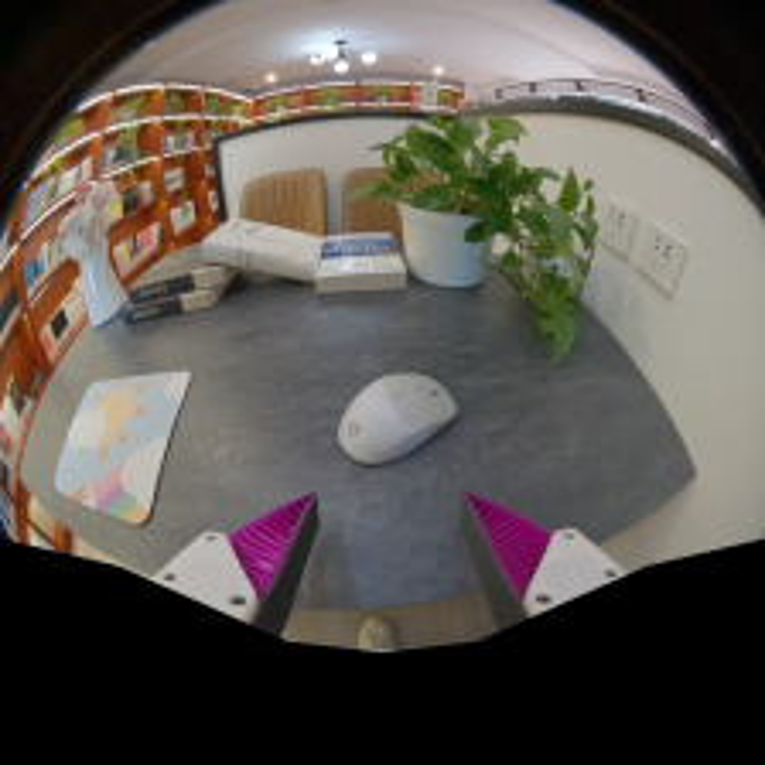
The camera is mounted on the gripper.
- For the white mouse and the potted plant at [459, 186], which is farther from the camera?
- the potted plant
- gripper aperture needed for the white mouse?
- 2.3 inches
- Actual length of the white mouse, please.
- 3.8 inches
